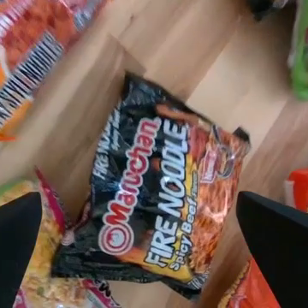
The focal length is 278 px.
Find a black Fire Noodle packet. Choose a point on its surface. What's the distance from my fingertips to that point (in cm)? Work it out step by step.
Where the fingertips would meet: pixel (139, 205), depth ~ 11.0 cm
Black Fire Noodle packet: pixel (158, 201), depth ~ 18.0 cm
Forward = object depth - fingertip depth = 18.0 - 11.0 = 7.0 cm
Right of the fingertips ~ 1.9 cm
Down from the fingertips ~ 1.0 cm
Straight-line distance = sqrt(forward**2 + right**2 + down**2) = sqrt(7.0**2 + 1.9**2 + 1.0**2) = 7.3 cm
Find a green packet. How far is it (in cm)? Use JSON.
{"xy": [46, 267], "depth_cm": 16.9}
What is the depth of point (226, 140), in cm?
20.8
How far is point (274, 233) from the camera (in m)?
0.085
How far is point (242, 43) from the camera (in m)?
0.252
